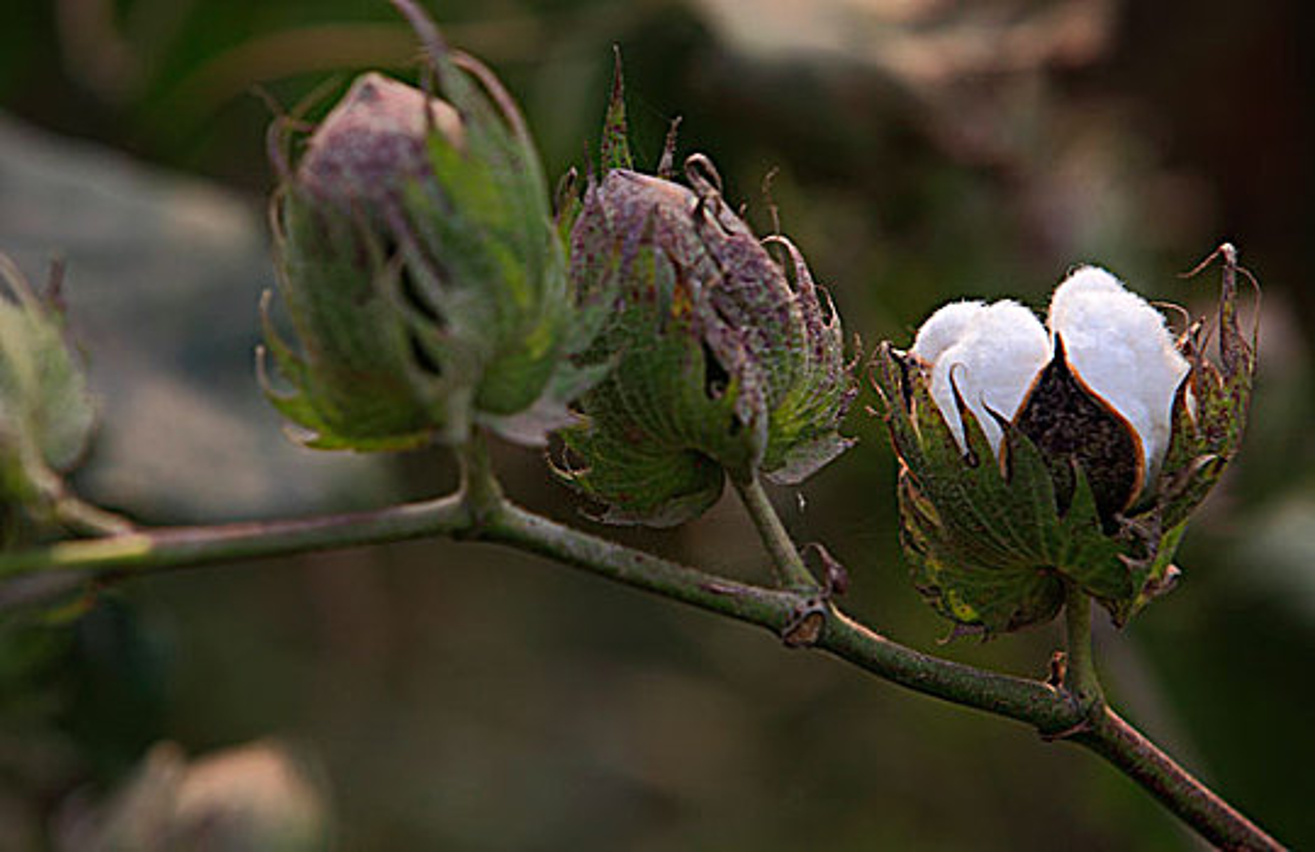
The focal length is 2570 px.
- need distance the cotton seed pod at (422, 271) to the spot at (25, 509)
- 5.6 centimetres
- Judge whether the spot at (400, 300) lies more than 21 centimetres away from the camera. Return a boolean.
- true
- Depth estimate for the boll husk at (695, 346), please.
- 32.6 centimetres
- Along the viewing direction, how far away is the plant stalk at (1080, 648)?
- 34.1 centimetres
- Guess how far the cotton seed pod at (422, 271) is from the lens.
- 30.4 centimetres
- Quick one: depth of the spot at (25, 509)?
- 30.8 centimetres
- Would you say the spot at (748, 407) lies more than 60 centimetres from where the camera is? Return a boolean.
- false
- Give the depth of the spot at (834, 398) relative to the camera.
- 34.8 centimetres
